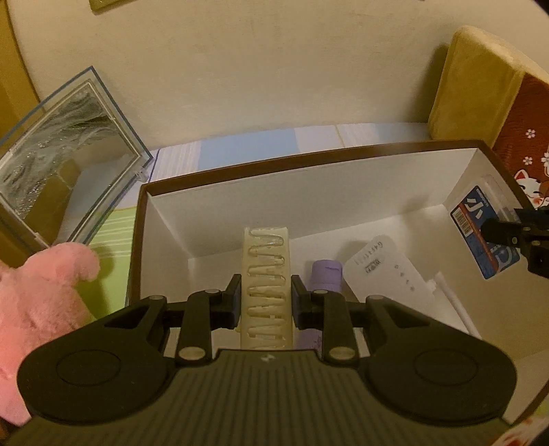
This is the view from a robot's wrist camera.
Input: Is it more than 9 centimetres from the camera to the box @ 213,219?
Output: Yes
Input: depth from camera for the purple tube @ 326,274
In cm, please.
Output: About 22.2 centimetres
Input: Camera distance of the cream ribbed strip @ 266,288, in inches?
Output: About 5.3 inches
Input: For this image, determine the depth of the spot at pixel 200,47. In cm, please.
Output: About 27.0 centimetres
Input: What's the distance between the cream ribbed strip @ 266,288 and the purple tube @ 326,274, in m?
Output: About 0.103 metres
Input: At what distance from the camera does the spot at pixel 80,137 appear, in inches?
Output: About 9.7 inches
